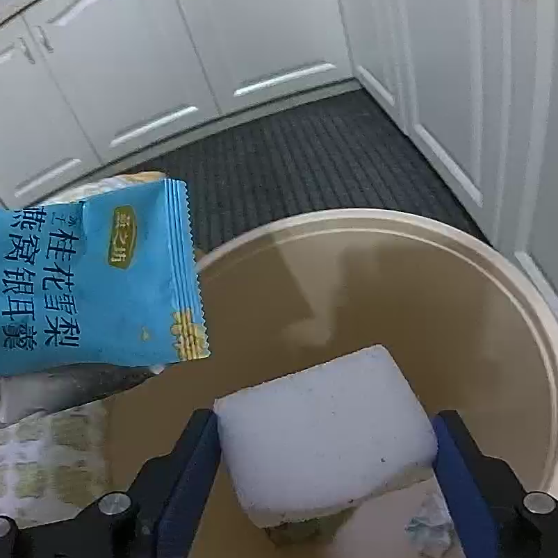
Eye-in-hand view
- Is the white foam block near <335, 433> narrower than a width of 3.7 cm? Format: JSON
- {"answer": false}
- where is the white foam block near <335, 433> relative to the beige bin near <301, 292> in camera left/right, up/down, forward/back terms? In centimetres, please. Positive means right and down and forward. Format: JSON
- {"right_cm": 1.7, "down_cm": 4.7, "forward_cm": -21.3}
